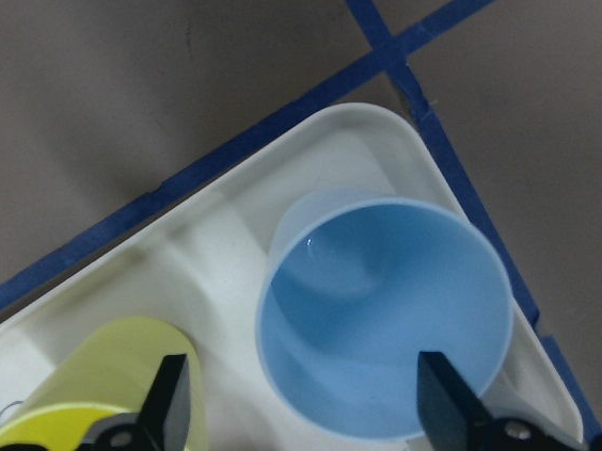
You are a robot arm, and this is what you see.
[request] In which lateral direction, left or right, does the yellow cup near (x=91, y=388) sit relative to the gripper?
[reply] Pretty sure it's left.
